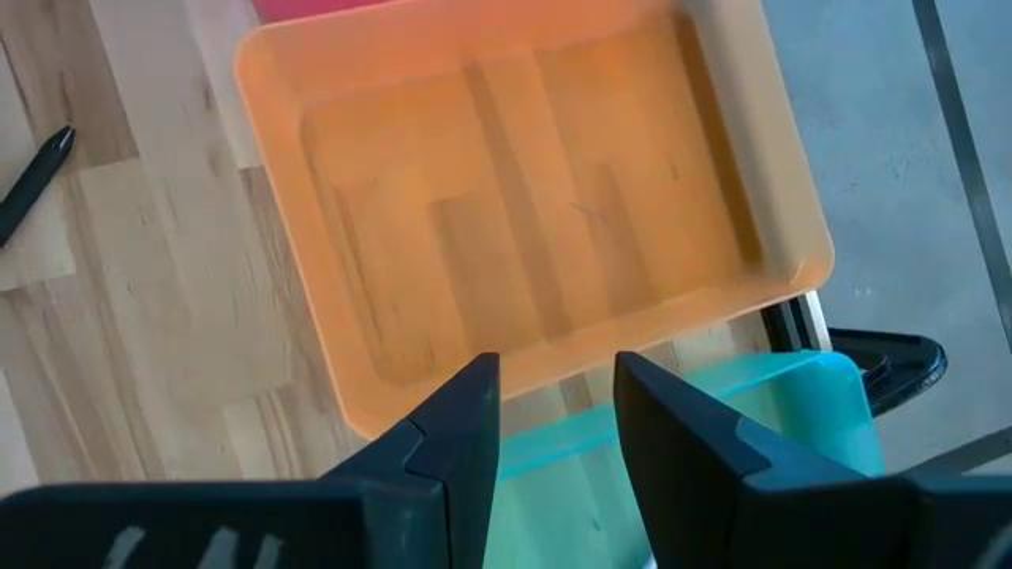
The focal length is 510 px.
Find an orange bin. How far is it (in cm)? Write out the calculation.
Position in the image: (522, 206)
Endpoints: (292, 240), (784, 93)
Apparent span = sqrt((784 - 292)**2 + (240 - 93)**2) = 513 px
True span ~ 27.9 cm
Distance from the camera = focal length * true span / apparent span = 510 * 27.9 / 513 = 27.7 cm
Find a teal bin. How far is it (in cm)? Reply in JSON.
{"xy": [791, 419], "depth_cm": 32.4}
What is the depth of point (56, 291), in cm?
25.7
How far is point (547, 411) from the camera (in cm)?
30.4
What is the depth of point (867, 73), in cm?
132.3
